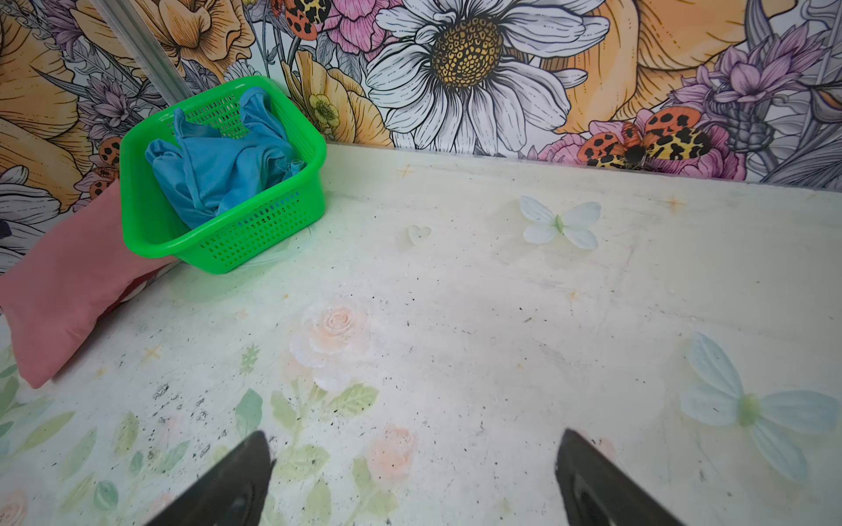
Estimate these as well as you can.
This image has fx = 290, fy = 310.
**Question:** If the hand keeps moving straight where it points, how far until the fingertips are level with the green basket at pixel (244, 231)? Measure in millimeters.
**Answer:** 309 mm

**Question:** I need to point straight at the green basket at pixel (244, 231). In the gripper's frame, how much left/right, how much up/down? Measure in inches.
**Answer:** 8.5 in to the left, then 1.3 in down

